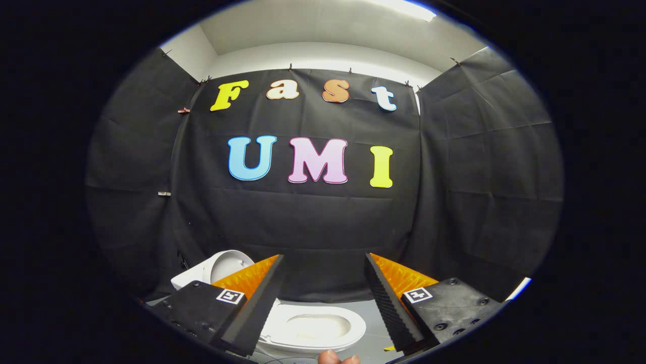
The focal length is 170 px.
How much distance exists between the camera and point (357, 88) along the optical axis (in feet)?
3.499

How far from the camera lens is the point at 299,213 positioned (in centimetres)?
94.9

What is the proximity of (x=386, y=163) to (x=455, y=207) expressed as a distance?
553mm

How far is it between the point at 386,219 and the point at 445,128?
83.8 cm

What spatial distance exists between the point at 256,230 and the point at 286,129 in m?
0.760

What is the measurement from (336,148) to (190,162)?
1.087 metres

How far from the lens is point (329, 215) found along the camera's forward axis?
0.966 m

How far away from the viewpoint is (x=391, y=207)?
1.011 meters

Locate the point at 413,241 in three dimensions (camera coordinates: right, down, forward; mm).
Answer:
(598, 425, 991)

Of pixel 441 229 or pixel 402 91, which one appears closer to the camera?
pixel 441 229

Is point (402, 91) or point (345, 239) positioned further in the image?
point (402, 91)

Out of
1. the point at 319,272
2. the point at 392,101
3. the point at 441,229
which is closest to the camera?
the point at 441,229

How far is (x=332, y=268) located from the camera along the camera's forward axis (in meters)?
0.959

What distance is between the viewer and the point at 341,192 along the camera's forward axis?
0.982 m

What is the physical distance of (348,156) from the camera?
1.006 meters

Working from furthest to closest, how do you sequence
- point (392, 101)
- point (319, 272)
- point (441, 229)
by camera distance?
point (392, 101) → point (319, 272) → point (441, 229)

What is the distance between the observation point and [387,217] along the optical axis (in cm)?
100.5

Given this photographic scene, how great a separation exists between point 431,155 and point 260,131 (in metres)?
1.182

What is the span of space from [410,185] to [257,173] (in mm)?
1000

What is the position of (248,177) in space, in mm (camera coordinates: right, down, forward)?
(-490, -82, 938)

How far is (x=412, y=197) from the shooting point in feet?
3.377

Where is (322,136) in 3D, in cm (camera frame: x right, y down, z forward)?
(-3.3, -38.3, 100.7)
